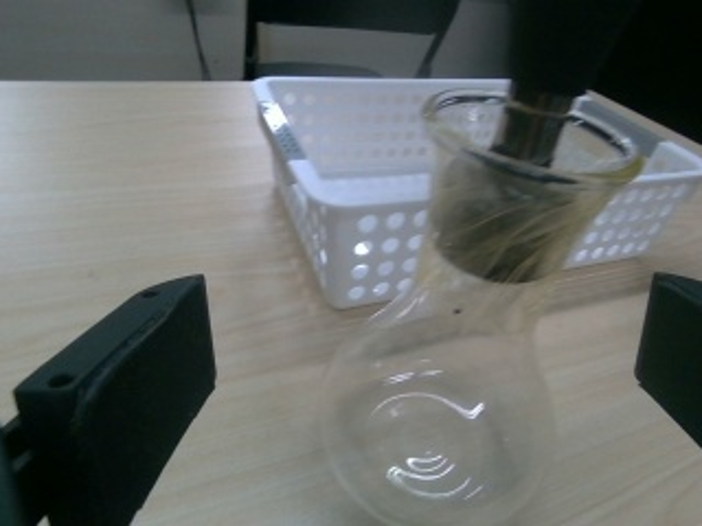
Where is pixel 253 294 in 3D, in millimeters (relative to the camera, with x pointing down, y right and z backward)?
(18, -54, -271)

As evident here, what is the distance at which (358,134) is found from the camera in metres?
0.366

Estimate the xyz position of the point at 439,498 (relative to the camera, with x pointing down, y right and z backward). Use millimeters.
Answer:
(93, 35, -184)

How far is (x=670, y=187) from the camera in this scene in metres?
0.281

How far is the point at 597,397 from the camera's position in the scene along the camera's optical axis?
0.758ft

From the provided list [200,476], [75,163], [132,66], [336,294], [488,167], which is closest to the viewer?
[488,167]

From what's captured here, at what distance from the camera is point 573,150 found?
0.366ft

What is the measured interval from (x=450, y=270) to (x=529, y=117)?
0.141 feet

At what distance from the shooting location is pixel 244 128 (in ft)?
1.452

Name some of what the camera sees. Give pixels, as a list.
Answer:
- glass flask (439, 371)

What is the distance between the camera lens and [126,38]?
4.529 feet

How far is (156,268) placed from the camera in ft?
0.918

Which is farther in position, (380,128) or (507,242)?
(380,128)

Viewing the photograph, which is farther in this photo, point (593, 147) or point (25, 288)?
point (25, 288)

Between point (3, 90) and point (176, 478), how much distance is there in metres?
0.449

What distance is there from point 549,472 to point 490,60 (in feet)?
6.684

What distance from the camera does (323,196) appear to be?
210 mm

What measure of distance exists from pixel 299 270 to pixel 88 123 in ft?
0.864
